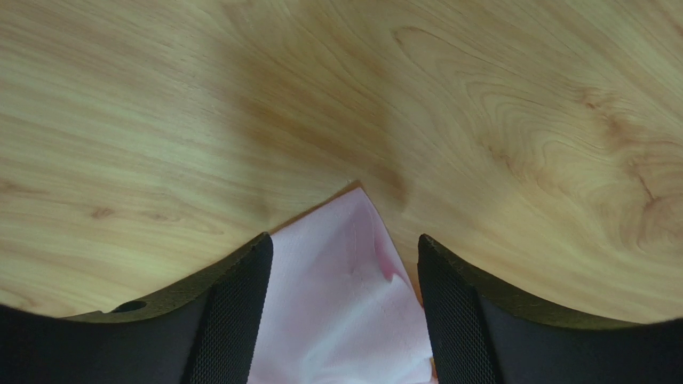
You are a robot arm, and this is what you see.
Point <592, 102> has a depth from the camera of 146 millimeters.
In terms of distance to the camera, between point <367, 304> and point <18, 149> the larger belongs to point <367, 304>.
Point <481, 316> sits 76 millimeters from the camera.
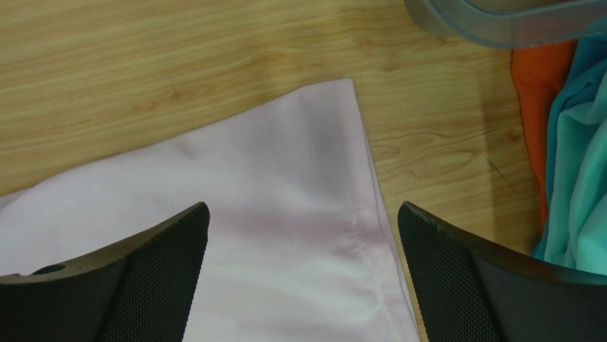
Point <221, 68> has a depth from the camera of 210 millimeters.
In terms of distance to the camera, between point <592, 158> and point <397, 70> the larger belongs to point <397, 70>.
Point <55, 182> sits 217 millimeters from the camera.
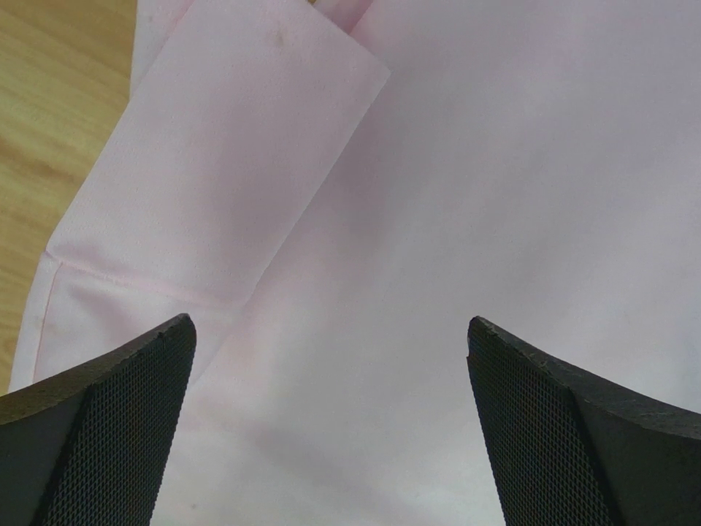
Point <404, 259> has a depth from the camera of 219 millimeters.
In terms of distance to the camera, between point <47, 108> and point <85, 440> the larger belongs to point <47, 108>.
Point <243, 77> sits 189 millimeters from the camera.
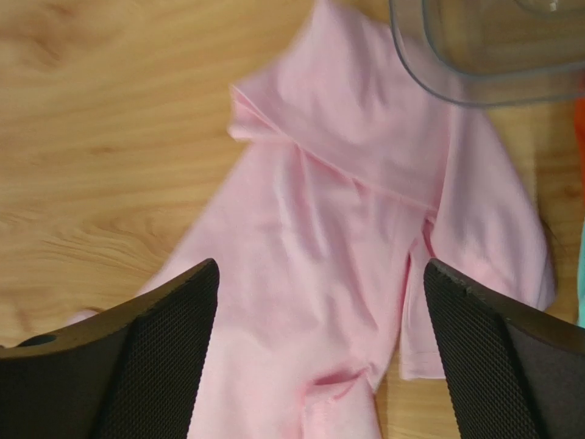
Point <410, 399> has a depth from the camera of 294 millimeters.
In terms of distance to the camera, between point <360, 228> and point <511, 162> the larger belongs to point <360, 228>.
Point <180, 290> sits 114 millimeters from the camera.
